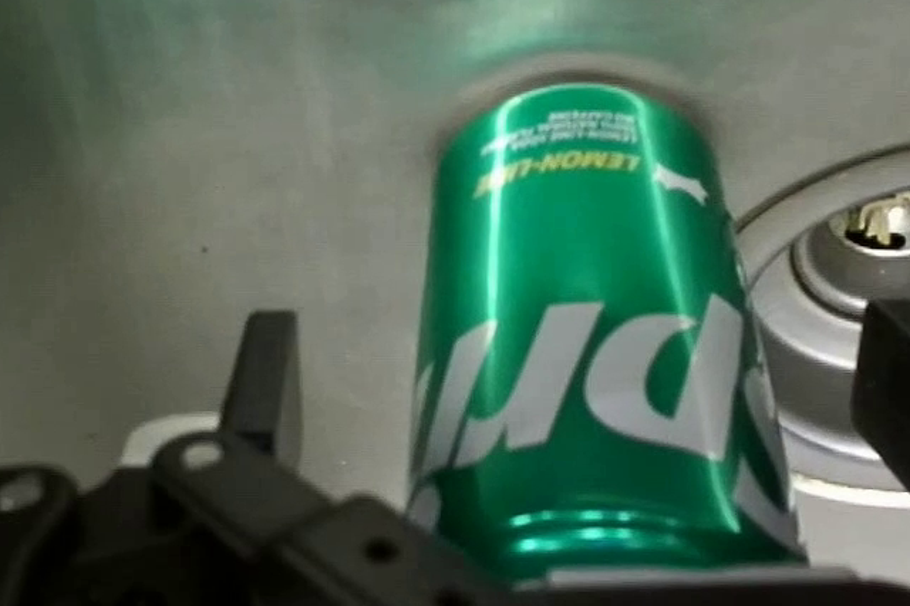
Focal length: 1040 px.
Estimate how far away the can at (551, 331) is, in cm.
16.5
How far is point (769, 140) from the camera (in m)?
0.202
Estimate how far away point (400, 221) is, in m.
0.224
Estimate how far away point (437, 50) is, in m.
0.194
